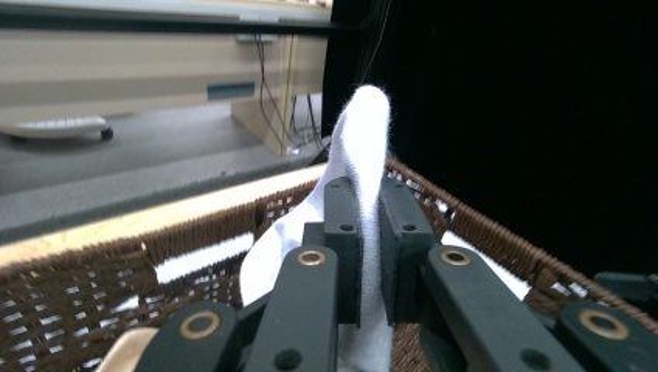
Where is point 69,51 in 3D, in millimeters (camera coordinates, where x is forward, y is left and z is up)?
(1061, 827, 427)

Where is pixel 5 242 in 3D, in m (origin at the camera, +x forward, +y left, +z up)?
(1.080, 1.045, -0.182)

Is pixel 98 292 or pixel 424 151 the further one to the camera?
pixel 424 151

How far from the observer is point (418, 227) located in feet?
0.26

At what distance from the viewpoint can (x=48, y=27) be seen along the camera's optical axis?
29.51 inches

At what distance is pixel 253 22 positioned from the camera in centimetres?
104.3

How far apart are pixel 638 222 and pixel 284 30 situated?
1179 millimetres

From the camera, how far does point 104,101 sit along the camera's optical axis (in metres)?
1.19

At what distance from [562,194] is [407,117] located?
71.4 centimetres

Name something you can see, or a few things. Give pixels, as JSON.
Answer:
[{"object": "cloth", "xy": [360, 140]}]

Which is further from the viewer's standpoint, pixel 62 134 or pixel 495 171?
pixel 62 134

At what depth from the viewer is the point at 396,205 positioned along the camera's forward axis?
0.09 meters

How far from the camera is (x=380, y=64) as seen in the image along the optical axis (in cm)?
136.8

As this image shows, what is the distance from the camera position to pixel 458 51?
126.7cm

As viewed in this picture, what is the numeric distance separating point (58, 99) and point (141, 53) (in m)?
0.31

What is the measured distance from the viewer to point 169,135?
1.80 meters

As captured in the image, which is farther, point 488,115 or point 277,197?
point 488,115

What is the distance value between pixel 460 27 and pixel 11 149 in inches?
77.03
